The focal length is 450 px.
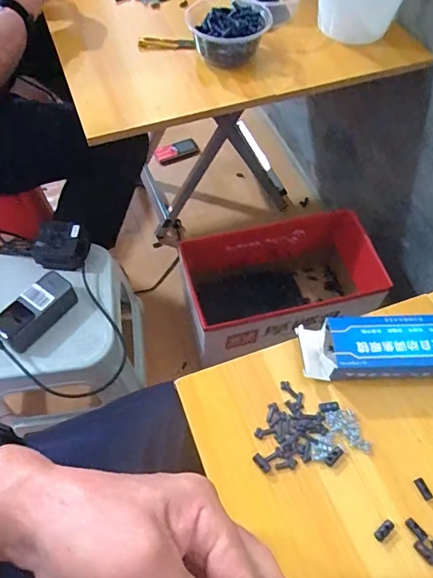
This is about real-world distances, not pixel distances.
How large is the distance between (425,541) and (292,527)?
108mm

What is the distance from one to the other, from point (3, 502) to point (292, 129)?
1.291m

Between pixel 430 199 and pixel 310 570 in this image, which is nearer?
pixel 310 570

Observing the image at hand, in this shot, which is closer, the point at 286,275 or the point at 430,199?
the point at 430,199

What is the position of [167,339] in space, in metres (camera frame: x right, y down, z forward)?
(-0.127, 0.129, 1.162)

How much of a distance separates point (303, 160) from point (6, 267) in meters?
0.914

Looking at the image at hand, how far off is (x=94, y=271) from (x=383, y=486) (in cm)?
58.8

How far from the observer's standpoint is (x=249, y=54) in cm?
72.3

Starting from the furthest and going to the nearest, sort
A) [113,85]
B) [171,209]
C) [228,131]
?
[171,209]
[228,131]
[113,85]

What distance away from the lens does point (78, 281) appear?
2.643 ft

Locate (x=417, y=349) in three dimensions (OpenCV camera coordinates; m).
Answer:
(0.192, 0.058, 0.437)

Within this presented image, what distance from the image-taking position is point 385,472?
407 millimetres

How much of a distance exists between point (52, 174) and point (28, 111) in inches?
5.48

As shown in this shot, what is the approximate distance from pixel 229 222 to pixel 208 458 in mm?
885

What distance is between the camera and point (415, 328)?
1.473 feet

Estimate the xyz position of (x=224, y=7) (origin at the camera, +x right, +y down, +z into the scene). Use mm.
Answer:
(13, -463, 733)

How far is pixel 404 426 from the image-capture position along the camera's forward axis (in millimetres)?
433

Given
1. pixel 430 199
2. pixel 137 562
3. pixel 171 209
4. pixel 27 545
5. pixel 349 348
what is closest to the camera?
pixel 137 562

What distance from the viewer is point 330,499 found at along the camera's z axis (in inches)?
15.65

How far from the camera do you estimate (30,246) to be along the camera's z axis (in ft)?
2.690

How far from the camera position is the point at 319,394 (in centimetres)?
45.2

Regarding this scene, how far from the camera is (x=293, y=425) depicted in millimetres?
429
